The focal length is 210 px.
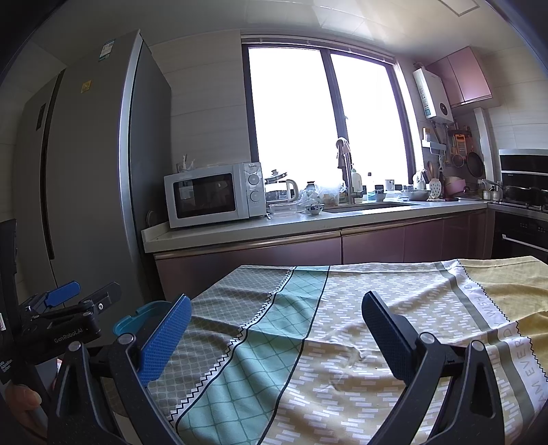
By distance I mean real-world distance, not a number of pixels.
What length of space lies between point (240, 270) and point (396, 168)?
166.3 cm

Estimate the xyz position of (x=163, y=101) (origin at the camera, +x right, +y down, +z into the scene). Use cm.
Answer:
(-66.4, -81.0, 92.8)

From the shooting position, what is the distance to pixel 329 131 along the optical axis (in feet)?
4.536

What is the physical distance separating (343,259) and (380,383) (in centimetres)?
65.8

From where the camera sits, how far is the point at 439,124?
1328 mm

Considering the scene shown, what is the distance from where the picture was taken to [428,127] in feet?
4.387

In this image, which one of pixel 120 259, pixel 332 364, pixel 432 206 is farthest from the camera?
pixel 432 206

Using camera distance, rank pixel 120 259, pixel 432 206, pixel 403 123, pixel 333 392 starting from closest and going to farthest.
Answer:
pixel 333 392 → pixel 120 259 → pixel 432 206 → pixel 403 123

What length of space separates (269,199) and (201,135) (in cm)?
59.9

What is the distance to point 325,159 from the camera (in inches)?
55.51

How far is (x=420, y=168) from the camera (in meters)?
1.463

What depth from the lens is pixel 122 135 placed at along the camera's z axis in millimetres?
548

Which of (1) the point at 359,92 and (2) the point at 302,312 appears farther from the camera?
(1) the point at 359,92

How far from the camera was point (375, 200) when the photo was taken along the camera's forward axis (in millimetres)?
1324

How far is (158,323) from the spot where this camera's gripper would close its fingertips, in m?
0.075

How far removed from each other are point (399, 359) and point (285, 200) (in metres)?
1.181

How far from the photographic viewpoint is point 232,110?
3.769 ft

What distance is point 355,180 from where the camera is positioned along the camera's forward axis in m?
1.279

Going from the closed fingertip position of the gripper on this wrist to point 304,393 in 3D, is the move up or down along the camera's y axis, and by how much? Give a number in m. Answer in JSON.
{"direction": "down", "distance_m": 0.123}

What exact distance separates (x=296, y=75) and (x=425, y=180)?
1.361m

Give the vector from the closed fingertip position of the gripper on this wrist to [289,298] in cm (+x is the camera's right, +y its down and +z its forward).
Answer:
(2.4, 7.4, 23.6)

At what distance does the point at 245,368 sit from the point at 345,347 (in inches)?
4.89

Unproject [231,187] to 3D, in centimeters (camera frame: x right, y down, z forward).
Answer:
(-18.6, -21.1, 86.5)

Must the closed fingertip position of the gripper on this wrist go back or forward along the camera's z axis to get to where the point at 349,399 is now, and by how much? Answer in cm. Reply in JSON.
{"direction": "forward", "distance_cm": 2.1}

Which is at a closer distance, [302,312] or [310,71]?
[302,312]

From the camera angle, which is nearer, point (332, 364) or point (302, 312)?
point (332, 364)

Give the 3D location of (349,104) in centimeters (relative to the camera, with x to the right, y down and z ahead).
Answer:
(60.2, -107.0, 137.5)
